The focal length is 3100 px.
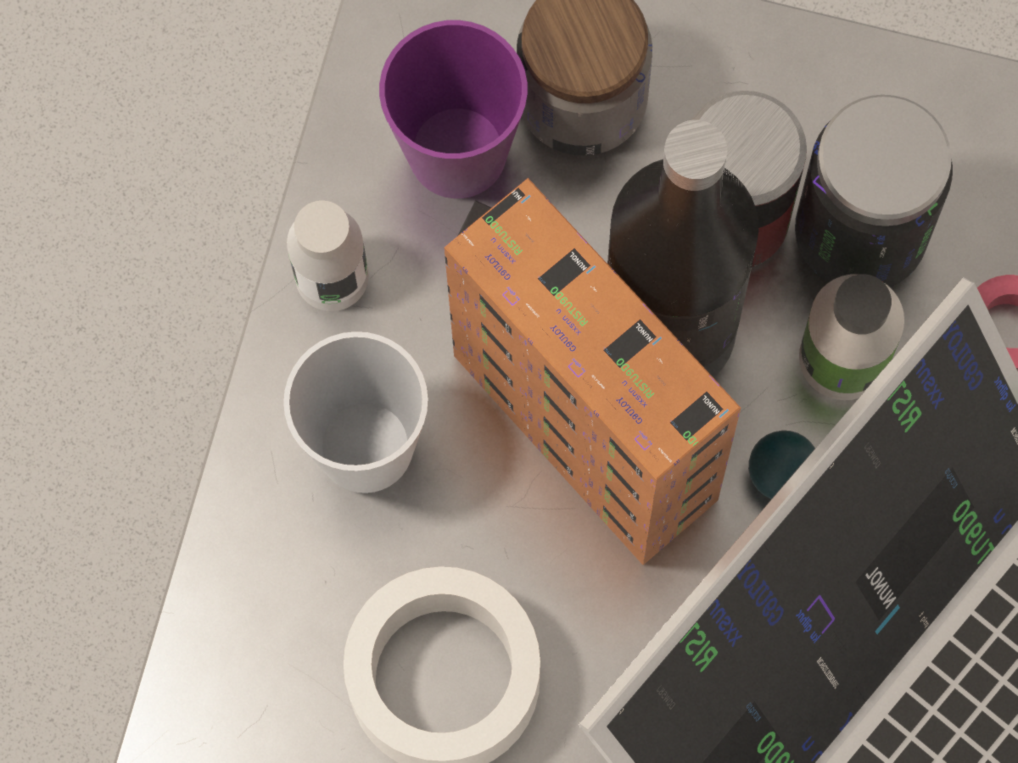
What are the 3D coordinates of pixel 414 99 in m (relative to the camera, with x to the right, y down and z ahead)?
(-0.054, -0.161, 1.767)

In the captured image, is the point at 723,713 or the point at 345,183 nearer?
the point at 723,713

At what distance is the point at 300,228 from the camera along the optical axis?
66.65 inches

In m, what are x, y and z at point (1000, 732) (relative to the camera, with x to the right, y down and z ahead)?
(0.268, 0.191, 1.693)

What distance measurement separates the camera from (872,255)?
1703mm

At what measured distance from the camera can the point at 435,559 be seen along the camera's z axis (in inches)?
68.30

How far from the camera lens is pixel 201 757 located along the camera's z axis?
5.597 ft

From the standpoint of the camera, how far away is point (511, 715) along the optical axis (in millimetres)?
1662

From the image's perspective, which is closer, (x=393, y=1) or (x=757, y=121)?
(x=757, y=121)

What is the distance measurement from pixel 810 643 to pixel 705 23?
39.9 cm

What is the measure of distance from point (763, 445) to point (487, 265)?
0.759ft

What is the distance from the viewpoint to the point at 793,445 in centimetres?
171.2

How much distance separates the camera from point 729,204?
1.552 m

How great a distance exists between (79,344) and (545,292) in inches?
42.99

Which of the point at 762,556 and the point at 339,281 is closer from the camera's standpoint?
the point at 762,556

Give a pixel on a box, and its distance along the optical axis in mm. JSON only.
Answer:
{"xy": [588, 371], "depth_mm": 1554}

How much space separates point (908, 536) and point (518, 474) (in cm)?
23.1

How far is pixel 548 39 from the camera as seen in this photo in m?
1.716

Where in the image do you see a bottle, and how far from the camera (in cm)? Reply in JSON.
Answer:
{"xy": [688, 242], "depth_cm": 154.8}
